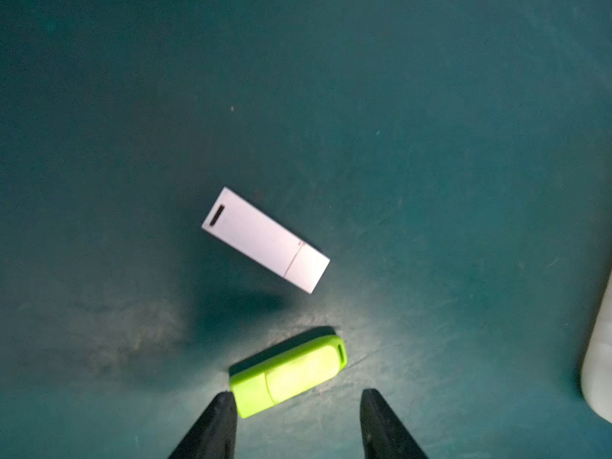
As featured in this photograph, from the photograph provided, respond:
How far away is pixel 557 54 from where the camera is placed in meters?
0.15

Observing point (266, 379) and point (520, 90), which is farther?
point (520, 90)

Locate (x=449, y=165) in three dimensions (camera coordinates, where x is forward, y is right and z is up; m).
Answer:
(0.141, 0.077, 0.032)

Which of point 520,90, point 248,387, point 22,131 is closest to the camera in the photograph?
point 22,131

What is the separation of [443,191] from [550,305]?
0.413 feet

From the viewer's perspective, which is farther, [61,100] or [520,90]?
[520,90]

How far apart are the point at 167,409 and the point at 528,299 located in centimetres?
22.3

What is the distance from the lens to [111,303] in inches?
3.92

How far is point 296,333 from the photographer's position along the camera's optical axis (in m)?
0.12

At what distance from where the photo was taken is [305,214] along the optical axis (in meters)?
0.12

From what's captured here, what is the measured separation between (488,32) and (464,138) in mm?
50

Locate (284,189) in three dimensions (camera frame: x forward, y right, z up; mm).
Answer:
(115, -10, 17)

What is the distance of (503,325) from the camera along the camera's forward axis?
0.17 meters

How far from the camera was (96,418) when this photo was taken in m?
0.10

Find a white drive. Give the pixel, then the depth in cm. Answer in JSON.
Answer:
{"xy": [265, 238], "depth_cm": 11.2}

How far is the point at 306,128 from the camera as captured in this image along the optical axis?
115mm

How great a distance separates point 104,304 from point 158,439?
64 millimetres

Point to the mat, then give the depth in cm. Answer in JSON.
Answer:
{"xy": [454, 159], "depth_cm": 14.1}

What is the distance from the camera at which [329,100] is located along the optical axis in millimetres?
116
